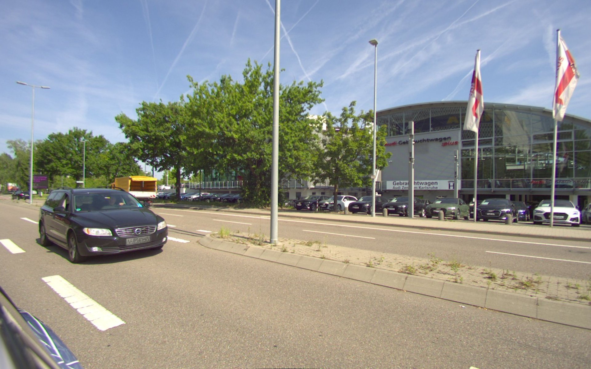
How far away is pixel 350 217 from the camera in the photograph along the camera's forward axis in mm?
18036

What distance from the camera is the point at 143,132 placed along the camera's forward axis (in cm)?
3148

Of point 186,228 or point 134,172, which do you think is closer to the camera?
point 186,228

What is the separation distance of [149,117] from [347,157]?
22.2m

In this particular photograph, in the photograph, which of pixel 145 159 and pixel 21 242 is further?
pixel 145 159

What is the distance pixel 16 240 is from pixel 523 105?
36.6 metres

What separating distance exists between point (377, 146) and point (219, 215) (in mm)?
11052

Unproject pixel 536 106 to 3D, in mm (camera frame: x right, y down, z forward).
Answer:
(22366, -6830, 27999)

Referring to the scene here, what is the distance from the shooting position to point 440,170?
34.0m

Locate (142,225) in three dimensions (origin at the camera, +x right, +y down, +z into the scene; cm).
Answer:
(-343, 94, 708)

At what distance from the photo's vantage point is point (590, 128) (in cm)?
2625

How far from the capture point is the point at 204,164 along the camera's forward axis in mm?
27414

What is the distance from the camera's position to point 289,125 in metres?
22.9

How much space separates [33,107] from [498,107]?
1710 inches

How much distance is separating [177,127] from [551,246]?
3082 cm

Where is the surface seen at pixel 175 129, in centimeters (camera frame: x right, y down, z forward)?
(-1212, -548, 3231)

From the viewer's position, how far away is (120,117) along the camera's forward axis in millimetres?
31776

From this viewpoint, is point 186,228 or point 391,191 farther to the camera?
point 391,191

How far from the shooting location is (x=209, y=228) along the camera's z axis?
456 inches

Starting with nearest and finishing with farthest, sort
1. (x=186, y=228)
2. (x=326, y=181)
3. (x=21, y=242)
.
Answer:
(x=21, y=242) < (x=186, y=228) < (x=326, y=181)

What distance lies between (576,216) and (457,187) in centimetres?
1291

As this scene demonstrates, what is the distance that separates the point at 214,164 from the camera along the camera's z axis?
28394 mm

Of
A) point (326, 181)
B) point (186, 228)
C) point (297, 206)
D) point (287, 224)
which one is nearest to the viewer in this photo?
point (186, 228)
